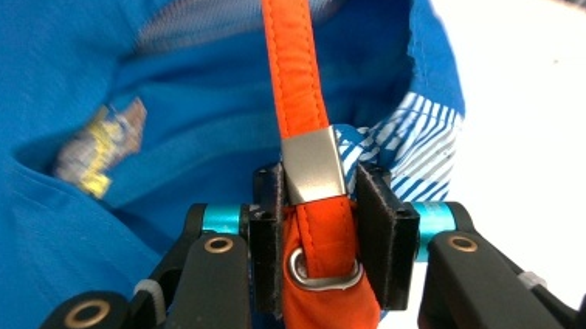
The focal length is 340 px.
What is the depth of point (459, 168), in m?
0.143
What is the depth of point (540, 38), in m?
0.193
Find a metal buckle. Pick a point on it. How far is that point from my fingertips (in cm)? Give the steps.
Where the fingertips would meet: pixel (310, 197), depth ~ 11.2 cm
Metal buckle: pixel (312, 166), depth ~ 9.4 cm
Forward = object depth - fingertip depth = 9.4 - 11.2 = -1.8 cm
Right of the fingertips ~ -0.1 cm
Down from the fingertips ~ -1.0 cm
Distance = sqrt(forward**2 + right**2 + down**2) = sqrt((-1.8)**2 + (-0.1)**2 + (-1.0)**2) = 2.1 cm
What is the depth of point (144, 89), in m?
0.139
